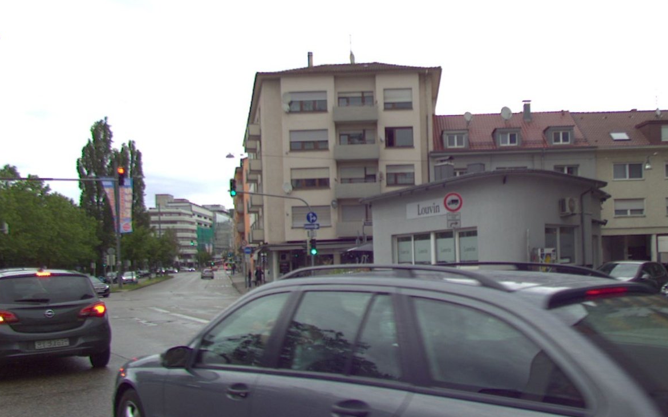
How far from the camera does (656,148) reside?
40.8 metres

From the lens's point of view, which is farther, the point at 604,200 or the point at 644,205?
the point at 644,205

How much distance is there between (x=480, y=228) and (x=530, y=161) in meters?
26.8

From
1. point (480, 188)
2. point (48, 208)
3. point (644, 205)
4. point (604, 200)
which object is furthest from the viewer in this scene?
point (48, 208)

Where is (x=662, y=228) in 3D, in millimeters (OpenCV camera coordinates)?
(25154, 1361, 41078)

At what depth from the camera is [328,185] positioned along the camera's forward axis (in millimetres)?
54223

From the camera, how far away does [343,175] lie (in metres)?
44.6

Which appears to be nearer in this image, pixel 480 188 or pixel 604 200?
pixel 480 188

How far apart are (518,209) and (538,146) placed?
28.1 meters

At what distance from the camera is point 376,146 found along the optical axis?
43590mm

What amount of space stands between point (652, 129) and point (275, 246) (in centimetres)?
3056

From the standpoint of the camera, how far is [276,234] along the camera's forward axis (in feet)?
147

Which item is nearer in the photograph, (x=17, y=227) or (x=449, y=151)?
(x=449, y=151)

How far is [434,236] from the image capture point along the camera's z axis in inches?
825

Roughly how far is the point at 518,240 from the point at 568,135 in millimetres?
29412

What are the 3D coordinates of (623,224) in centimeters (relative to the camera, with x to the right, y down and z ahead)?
(2223, 114, 4142)

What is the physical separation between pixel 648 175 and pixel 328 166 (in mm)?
24548

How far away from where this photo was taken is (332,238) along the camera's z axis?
43.7 metres

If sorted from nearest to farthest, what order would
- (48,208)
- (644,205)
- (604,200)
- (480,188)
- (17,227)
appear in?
(480,188), (604,200), (644,205), (17,227), (48,208)

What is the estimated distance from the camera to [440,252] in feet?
66.9

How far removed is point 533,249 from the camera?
17.7 m

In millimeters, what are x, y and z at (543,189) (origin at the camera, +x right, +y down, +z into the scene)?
(6963, -614, 18317)

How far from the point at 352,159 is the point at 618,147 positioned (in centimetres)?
2008
